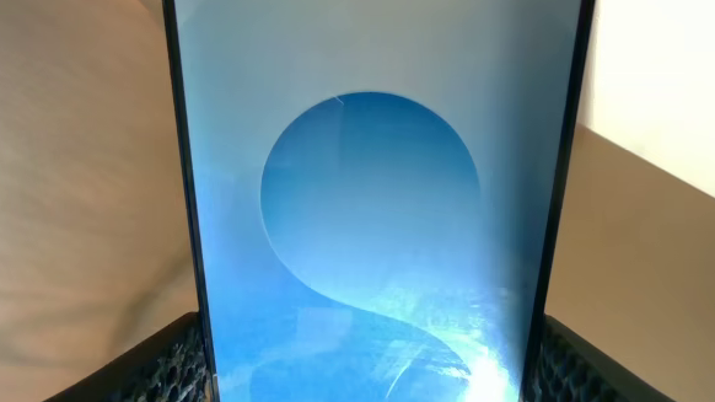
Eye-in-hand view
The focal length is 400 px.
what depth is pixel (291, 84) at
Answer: Pixel (291, 84) sits about 2.9 inches away.
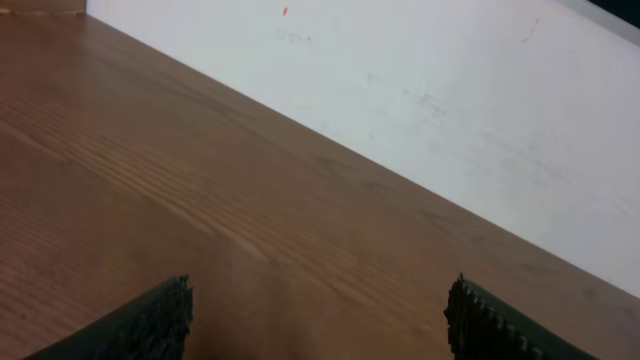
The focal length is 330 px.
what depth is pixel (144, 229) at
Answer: Pixel (144, 229) sits about 11.5 inches away.
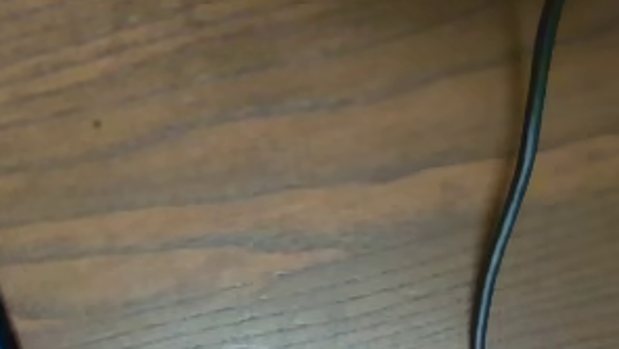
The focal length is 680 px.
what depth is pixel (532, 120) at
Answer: Pixel (532, 120) sits about 8.7 inches away.
